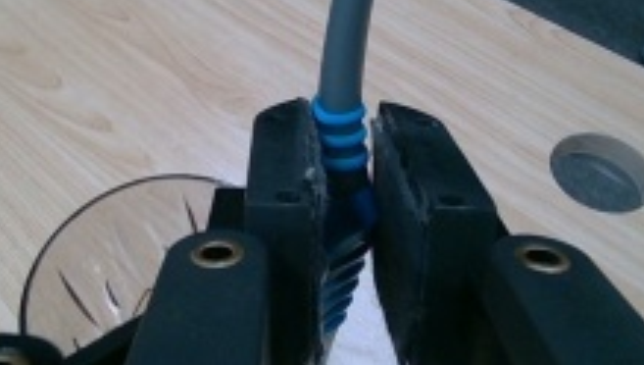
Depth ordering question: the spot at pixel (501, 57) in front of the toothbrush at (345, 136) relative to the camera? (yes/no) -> No
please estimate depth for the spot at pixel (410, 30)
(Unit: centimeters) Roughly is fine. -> 39 cm
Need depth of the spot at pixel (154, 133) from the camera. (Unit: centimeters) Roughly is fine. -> 34 cm
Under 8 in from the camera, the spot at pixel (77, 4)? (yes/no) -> No
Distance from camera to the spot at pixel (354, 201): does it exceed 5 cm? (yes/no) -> Yes
